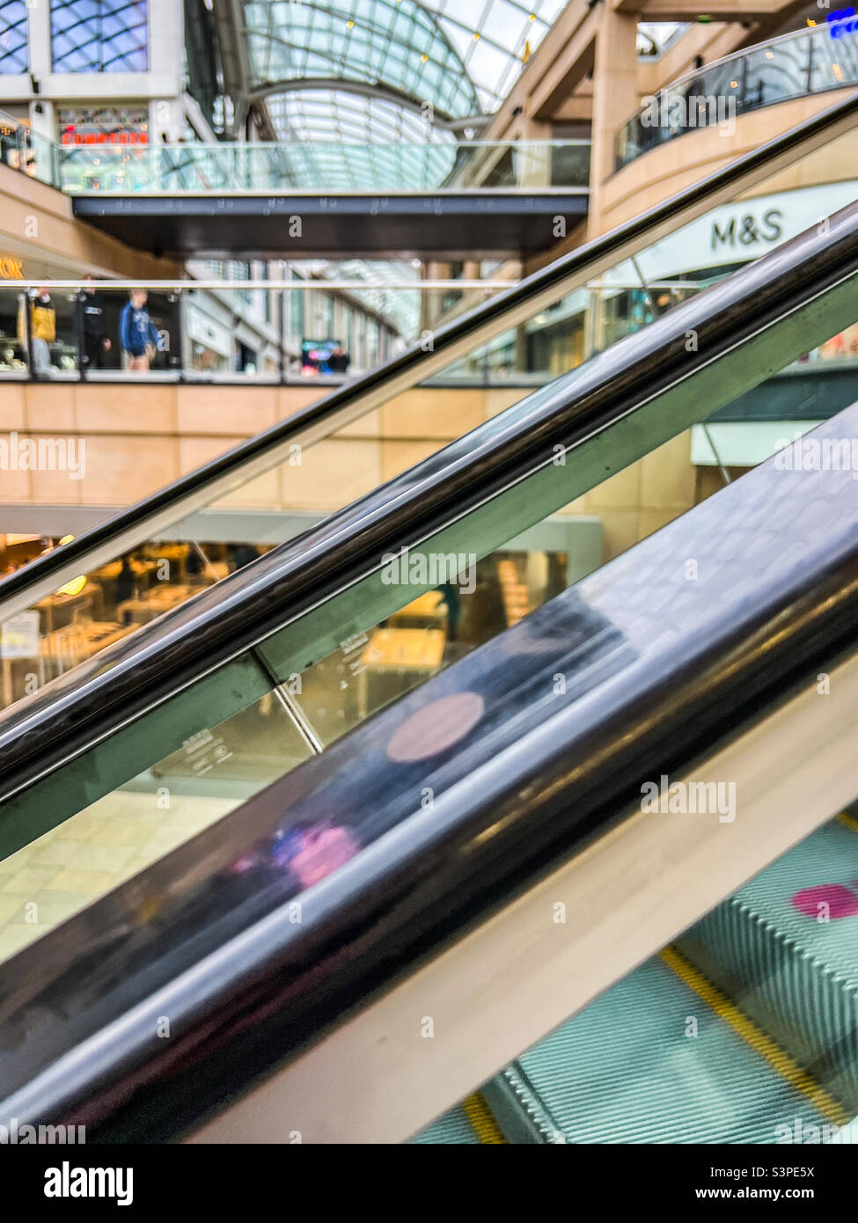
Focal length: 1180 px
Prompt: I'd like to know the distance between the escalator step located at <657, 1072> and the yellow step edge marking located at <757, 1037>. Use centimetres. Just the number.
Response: 16

